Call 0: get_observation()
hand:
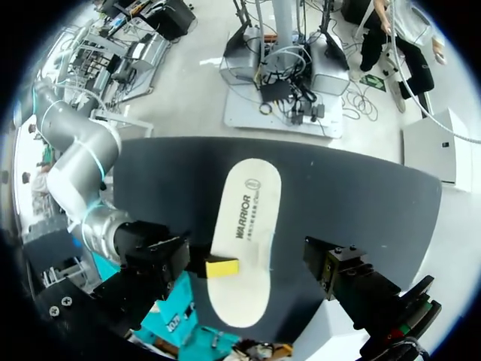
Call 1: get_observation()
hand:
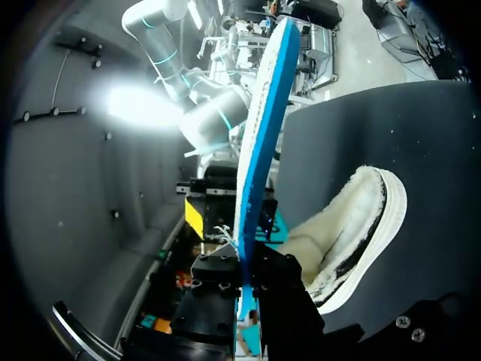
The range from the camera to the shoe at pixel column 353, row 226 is 18.0 cm.
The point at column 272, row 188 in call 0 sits 17.8 cm from the camera.
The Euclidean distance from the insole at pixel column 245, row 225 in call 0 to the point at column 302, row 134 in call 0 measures 98.0 cm.
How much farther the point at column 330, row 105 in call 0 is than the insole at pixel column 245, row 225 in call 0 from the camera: 66.6 cm.
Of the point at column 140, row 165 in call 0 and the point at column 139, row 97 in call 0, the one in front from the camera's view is the point at column 140, row 165 in call 0.
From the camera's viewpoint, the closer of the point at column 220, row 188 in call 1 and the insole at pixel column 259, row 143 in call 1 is the insole at pixel column 259, row 143 in call 1.
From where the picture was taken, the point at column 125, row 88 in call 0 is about 127.6 cm away.
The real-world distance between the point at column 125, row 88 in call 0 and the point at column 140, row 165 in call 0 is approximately 183.5 cm.
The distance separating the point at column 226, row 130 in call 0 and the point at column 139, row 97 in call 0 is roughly 122.8 cm.
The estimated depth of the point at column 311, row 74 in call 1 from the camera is 161.2 cm.
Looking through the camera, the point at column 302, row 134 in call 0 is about 99.1 cm away.
